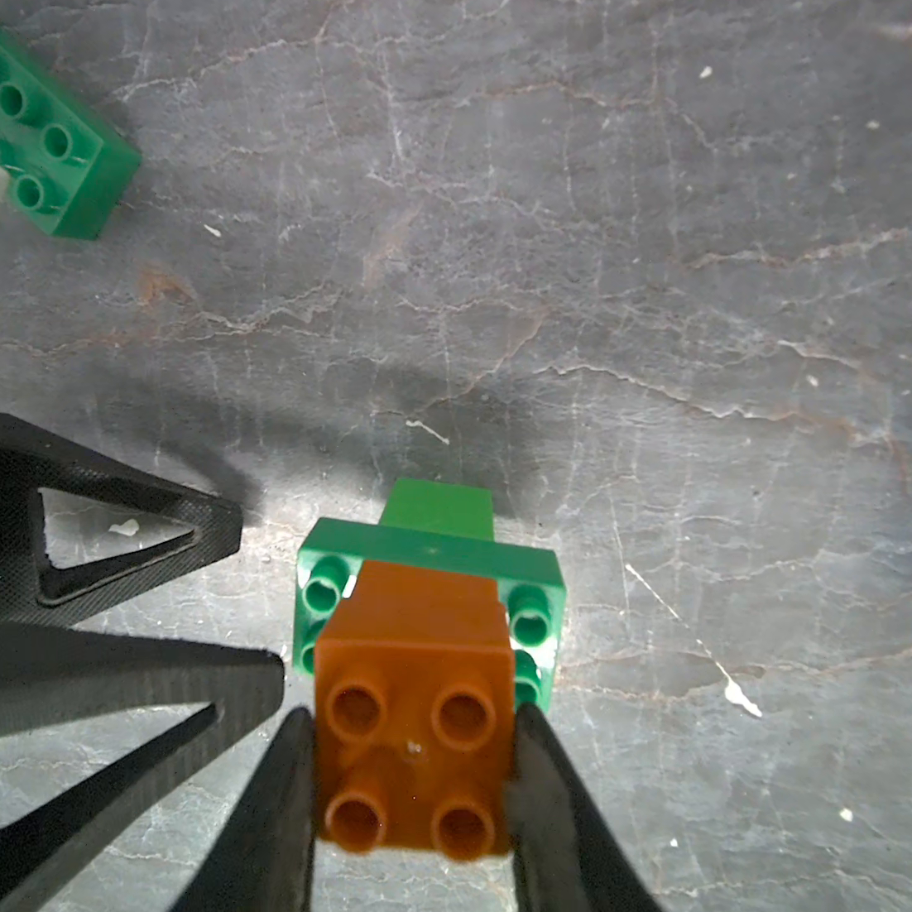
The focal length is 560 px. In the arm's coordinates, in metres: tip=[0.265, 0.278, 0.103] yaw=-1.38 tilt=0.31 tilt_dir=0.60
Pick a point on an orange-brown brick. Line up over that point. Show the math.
Orange-brown brick: at (415, 662)
Where the gripper would land: (416, 731)
Offset right in the picture ≈ 0.000 m
Offset up in the picture ≈ 0.016 m
Picture right, in the arm's axes = (cos(yaw), sin(yaw)) = (cos(-1.38), sin(-1.38)) = (0.190, -0.982)
Picture up, in the arm's axes = (-sin(yaw), cos(yaw)) = (0.982, 0.190)
Move = offset right * picture right + offset up * picture up = 0.000 * (0.190, -0.982) + 0.016 * (0.982, 0.190) = (0.016, 0.003) m
Goal = tip + move = (0.265, 0.278) + (0.016, 0.003) = (0.281, 0.281) m
Length of the move = sqrt(0.016^2 + 0.003^2) = 0.016 m
Lined up to begin with (within 0.02 m)? 0.016 < 0.02, so yes
